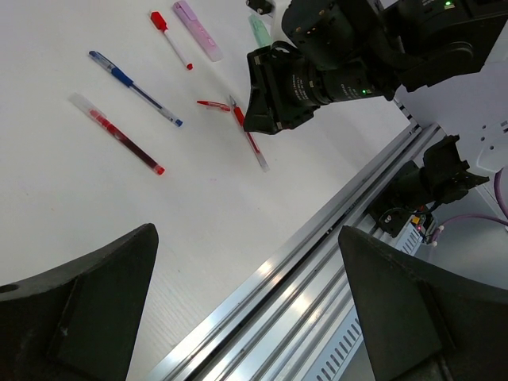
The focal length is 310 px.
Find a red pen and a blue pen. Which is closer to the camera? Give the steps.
Red pen: at (236, 110), depth ≈ 48.1 cm
Blue pen: at (98, 57), depth ≈ 40.5 cm
Depths: 40.5 < 48.1
Answer: blue pen
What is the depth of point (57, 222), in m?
0.317
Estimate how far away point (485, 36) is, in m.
0.240
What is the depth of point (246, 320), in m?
0.374
